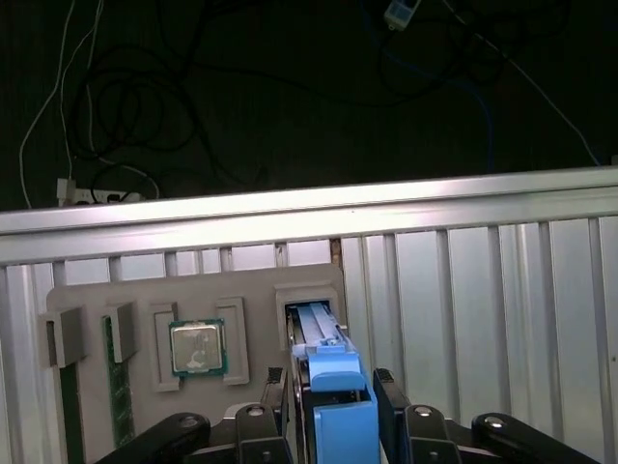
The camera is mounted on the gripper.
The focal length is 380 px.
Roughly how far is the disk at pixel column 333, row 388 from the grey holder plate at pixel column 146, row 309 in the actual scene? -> Somewhere around 18.1 centimetres.
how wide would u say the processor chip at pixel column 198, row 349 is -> Around 3.5 centimetres across.
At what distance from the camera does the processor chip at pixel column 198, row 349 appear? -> That's 25.4 centimetres.
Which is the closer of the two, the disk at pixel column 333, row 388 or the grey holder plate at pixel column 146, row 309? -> The disk is the nearer one.
